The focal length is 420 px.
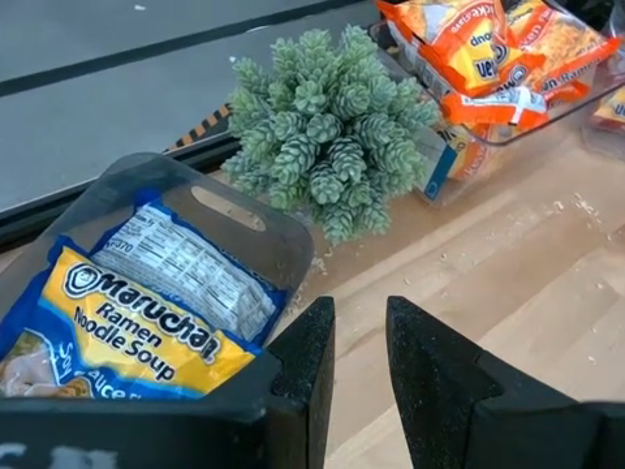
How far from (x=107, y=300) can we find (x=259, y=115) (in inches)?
5.91

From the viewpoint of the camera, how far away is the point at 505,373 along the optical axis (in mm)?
65

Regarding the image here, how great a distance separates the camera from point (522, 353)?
334 mm

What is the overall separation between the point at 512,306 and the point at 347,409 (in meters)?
0.171

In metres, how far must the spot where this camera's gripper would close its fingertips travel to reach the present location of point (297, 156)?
0.170

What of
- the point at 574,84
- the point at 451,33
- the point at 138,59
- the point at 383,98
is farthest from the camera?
the point at 138,59

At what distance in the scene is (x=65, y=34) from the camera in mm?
1681

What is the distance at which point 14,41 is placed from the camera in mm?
1619

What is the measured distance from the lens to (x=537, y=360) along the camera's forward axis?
13.11 inches

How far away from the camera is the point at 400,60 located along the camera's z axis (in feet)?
1.274

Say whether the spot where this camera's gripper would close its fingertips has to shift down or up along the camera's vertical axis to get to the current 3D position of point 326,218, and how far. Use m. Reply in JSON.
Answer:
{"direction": "up", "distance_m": 0.031}

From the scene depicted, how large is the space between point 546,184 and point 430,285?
0.196 m

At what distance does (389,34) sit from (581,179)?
26.5 centimetres

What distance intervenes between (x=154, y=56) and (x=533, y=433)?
1924 mm

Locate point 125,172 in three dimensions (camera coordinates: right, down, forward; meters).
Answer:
(-0.123, -0.041, 0.278)

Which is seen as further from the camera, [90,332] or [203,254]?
[203,254]

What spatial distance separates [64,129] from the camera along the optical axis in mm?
1438

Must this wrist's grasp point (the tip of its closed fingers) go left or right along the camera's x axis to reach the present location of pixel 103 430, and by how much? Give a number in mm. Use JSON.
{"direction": "left", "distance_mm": 30}

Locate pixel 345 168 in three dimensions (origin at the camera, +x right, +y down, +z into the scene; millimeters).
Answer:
(20, -40, 259)

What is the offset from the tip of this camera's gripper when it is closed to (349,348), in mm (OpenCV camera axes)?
(16, 65, 206)

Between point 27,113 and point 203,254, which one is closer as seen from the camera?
point 203,254

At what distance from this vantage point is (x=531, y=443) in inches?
1.72

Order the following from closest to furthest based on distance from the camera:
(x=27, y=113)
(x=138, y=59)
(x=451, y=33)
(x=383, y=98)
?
(x=383, y=98)
(x=451, y=33)
(x=27, y=113)
(x=138, y=59)

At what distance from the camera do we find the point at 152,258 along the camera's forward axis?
27.0cm

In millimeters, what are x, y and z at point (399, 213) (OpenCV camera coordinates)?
(80, -20, 390)

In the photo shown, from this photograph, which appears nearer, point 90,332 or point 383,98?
point 90,332

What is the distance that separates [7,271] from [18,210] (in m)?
0.112
